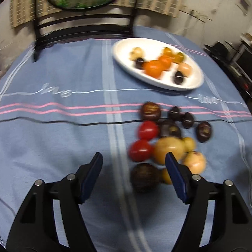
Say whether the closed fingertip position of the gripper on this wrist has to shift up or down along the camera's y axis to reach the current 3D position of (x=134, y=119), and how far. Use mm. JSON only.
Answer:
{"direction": "up", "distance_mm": 43}

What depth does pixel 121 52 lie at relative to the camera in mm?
274

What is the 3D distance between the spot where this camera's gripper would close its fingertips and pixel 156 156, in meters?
0.041

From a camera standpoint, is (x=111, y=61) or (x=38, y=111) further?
(x=111, y=61)

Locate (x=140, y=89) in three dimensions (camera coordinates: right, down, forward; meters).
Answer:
(0.030, -0.077, 0.238)

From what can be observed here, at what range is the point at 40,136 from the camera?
0.155 m

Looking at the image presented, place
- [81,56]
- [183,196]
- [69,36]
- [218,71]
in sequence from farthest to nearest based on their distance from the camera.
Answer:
[218,71], [69,36], [81,56], [183,196]

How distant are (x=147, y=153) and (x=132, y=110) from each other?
0.287 ft

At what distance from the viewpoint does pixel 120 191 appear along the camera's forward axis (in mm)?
143

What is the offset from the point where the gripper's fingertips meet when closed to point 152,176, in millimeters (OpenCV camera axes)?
(25, 35, 11)

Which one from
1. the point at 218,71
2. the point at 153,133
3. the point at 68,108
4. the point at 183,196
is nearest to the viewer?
the point at 183,196

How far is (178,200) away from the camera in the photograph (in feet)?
0.460

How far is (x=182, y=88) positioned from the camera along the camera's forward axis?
21.3 centimetres

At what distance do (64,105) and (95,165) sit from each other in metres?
0.148

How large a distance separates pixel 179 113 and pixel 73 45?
38.1cm

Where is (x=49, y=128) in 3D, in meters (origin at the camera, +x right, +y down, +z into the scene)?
(-0.125, 0.005, 0.166)

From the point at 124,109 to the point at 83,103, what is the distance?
75 millimetres

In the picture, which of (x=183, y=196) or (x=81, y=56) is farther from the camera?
(x=81, y=56)

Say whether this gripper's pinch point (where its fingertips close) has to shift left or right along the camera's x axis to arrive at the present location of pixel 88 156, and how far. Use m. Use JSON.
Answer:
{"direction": "left", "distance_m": 0.063}

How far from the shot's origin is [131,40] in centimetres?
30.4

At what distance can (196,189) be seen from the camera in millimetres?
61

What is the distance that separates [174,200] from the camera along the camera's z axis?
140 mm

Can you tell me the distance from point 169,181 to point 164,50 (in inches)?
13.69

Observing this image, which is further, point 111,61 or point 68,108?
point 111,61

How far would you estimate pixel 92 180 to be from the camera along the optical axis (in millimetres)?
86

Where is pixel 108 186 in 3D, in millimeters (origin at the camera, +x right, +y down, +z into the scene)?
(-25, 82, 145)

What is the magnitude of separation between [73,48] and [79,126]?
27.8cm
